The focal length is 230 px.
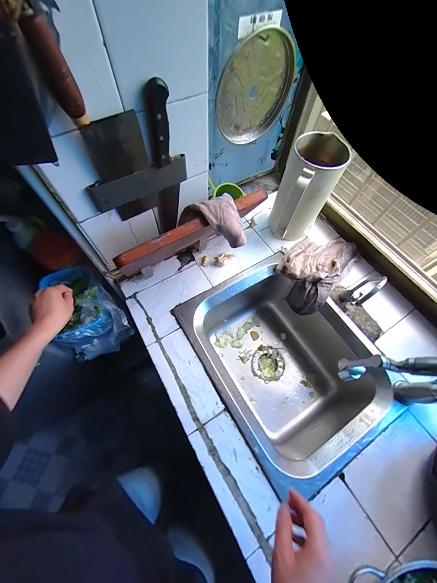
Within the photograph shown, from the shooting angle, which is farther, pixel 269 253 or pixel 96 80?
pixel 269 253

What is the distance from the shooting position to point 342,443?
19.54 inches

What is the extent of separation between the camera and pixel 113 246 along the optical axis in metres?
0.560

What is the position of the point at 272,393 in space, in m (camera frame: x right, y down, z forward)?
(0.172, 0.324, 0.730)

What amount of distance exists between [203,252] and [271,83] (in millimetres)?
454

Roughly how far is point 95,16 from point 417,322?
855 millimetres

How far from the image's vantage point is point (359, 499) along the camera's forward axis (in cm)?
44.9

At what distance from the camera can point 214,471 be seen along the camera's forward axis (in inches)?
18.44

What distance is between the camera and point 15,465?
0.964 meters

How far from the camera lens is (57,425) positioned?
3.251 ft

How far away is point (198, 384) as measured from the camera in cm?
54.1

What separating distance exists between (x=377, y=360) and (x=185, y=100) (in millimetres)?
499

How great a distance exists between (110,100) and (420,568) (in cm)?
85.9

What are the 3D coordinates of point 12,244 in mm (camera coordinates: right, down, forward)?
(-586, -133, 650)

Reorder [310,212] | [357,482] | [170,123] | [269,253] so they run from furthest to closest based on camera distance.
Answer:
[269,253] > [310,212] > [357,482] > [170,123]

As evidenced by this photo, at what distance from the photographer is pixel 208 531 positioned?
0.593m

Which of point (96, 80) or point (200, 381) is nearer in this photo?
point (96, 80)

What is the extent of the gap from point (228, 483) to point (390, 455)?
0.345m

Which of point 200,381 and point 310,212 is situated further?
point 310,212

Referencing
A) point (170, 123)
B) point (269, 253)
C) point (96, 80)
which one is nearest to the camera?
point (96, 80)

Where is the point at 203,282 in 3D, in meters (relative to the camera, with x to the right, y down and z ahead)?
(-0.042, -0.025, 0.654)

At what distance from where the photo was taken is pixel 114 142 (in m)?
0.367

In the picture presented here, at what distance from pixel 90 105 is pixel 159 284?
1.336 feet
